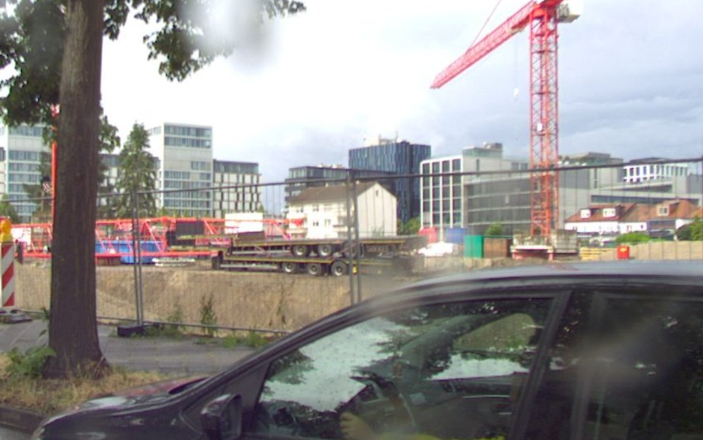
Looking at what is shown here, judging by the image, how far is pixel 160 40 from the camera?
9506 millimetres

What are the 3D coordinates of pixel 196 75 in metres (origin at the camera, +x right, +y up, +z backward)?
(-1.80, 1.61, -9.14)

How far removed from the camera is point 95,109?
7.02 metres

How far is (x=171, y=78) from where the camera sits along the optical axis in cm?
904

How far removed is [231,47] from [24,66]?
8.01 feet

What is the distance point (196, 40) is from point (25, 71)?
222 cm

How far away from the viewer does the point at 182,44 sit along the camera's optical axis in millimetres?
9126

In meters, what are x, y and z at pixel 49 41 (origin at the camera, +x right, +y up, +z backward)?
(-3.33, 1.92, -8.46)

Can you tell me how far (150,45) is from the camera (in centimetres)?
937

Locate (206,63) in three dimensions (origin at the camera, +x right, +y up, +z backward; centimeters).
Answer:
(-170, 176, -922)

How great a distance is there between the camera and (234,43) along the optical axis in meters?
9.21

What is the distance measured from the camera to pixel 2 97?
9.16 meters

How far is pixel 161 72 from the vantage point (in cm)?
962

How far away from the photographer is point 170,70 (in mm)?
9606

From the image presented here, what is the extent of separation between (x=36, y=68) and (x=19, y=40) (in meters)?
0.73
